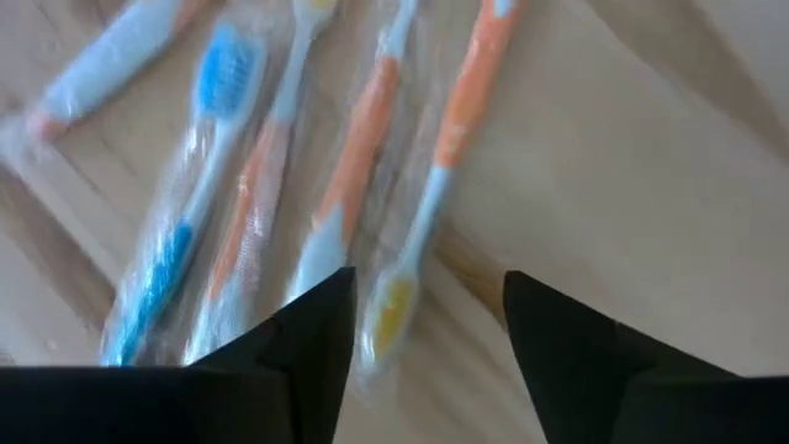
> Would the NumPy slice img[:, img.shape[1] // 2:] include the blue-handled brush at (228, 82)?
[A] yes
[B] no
[B] no
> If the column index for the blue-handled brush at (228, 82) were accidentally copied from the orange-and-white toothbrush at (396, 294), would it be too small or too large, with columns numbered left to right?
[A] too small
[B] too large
[B] too large
